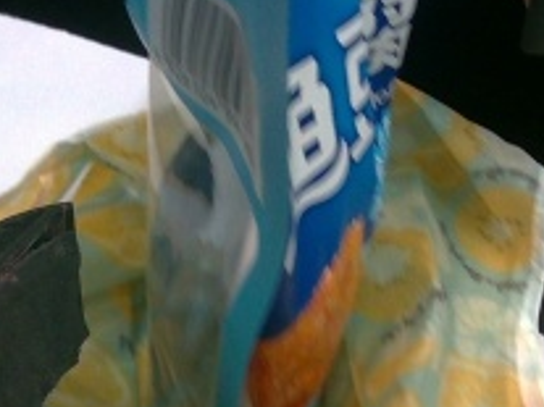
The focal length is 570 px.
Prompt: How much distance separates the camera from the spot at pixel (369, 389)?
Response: 0.185 m

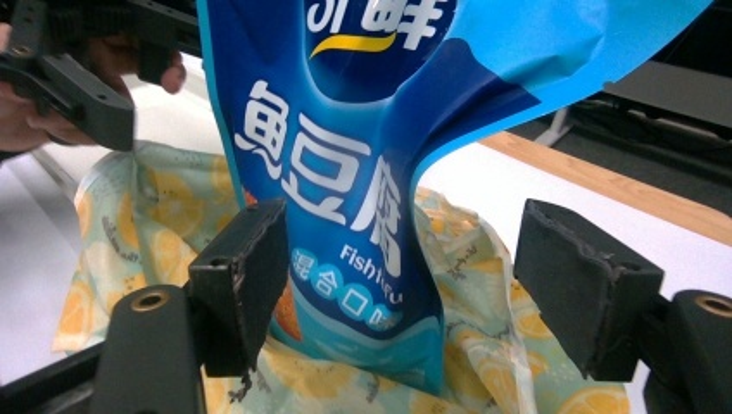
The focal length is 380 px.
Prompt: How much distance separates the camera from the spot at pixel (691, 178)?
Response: 1.464 m

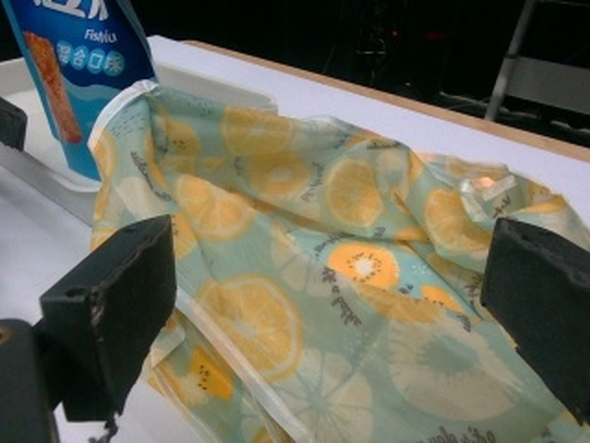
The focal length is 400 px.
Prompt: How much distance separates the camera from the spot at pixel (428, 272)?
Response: 0.256 m

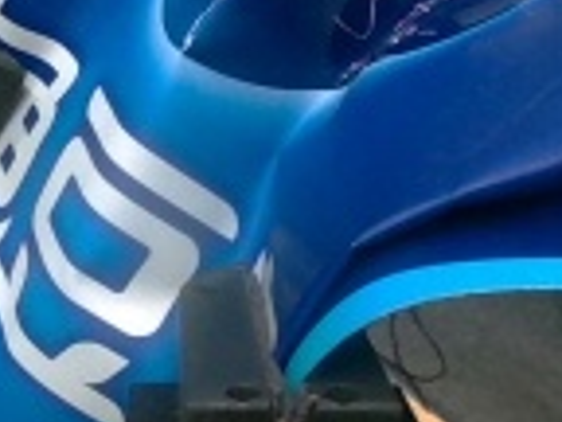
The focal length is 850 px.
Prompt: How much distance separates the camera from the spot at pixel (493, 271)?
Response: 0.099 m

